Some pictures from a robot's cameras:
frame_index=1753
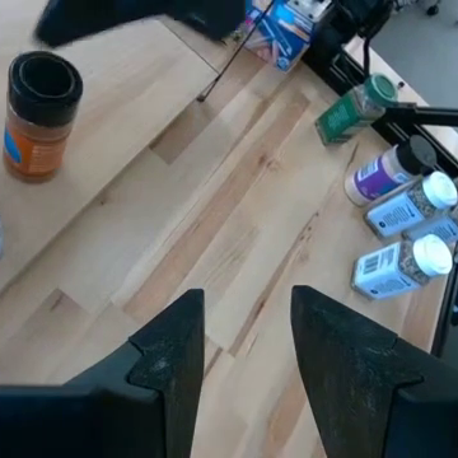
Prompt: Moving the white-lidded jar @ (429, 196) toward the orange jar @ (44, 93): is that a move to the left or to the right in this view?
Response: Left.

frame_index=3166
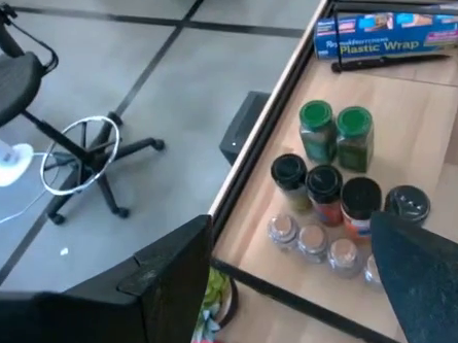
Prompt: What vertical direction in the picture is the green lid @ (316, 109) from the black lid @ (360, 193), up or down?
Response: Up.

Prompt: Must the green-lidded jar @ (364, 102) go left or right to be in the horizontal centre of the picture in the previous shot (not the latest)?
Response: Left.

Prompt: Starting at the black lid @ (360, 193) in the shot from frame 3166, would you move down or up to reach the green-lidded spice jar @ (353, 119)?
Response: Up.

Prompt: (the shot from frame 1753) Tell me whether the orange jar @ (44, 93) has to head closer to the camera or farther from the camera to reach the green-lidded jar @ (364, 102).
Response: Farther.

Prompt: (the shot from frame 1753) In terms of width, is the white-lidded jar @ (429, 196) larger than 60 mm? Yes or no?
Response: No.

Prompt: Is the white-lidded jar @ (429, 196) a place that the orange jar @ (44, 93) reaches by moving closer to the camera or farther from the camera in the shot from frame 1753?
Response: Farther.

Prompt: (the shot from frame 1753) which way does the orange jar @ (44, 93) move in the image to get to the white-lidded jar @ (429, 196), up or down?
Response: Down.

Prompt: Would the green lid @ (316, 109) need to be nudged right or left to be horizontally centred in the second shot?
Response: Left.

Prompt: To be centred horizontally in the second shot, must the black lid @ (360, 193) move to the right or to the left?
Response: Left.

